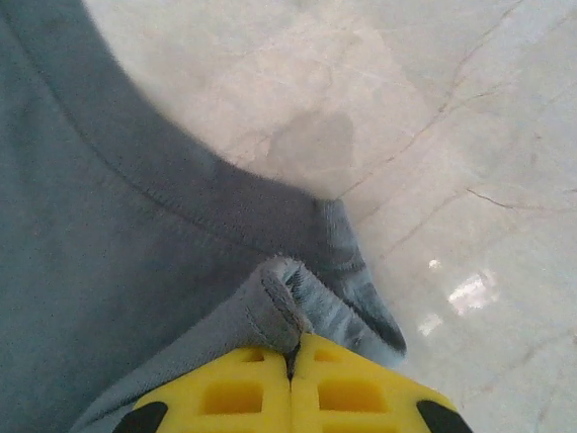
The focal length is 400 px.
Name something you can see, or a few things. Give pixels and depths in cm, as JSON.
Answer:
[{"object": "bunched hem", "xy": [286, 304], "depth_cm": 9.0}]

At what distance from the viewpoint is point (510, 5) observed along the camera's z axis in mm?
127

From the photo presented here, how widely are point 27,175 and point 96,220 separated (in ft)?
0.099

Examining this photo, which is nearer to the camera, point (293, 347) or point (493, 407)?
point (293, 347)

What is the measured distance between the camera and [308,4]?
5.08 inches

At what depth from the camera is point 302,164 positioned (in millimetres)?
139

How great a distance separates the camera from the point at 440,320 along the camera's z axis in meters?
0.147

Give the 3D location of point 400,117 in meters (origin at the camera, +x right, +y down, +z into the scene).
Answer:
(0.038, -0.033, 0.134)

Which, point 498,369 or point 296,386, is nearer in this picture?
point 296,386

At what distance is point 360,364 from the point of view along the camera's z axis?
0.249 ft

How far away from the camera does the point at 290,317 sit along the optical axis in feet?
0.291

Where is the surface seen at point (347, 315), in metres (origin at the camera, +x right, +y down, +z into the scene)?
(0.019, 0.032, 0.132)

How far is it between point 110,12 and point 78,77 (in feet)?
0.082

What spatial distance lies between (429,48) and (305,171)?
0.058 meters

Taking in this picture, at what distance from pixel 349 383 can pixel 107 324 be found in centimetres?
11.4

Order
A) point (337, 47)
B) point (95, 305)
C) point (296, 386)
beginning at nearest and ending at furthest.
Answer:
1. point (296, 386)
2. point (337, 47)
3. point (95, 305)

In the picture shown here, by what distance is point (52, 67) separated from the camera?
0.448ft

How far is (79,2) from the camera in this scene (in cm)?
13.2
